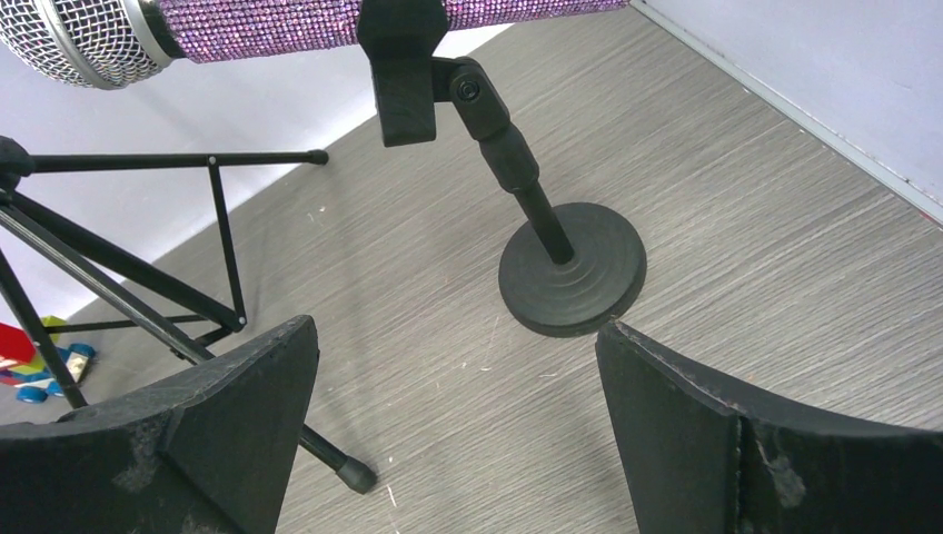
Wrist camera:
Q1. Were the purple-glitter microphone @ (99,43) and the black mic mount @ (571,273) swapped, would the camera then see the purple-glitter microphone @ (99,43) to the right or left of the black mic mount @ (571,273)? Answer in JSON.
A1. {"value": "right"}

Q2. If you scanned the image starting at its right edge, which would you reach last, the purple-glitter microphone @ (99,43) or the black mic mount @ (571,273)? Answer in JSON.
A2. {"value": "the purple-glitter microphone"}

